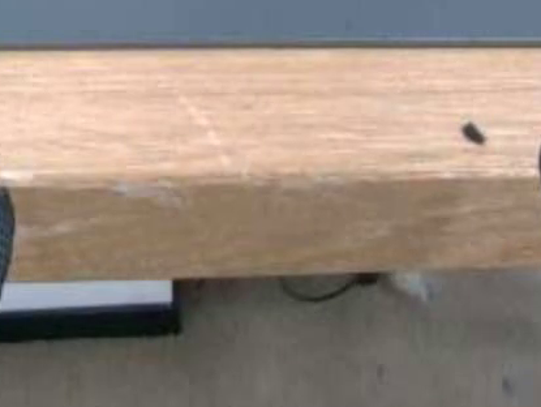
How far does the spot at <145, 146> lie from the point of view of this shot? Answer: 0.133 meters
What distance is the spot at <494, 68> from the camera at? Answer: 0.166 meters
Looking at this photo, would you say the spot at <149, 193> is nearer to the camera than the spot at <378, 399>? True or false? Answer: True
Taking 0.37 meters as the threshold, is the spot at <373, 91> beyond it from the camera? True or false? Answer: False
What's the depth of the spot at <336, 321> in this frame? Answer: 1.154 meters
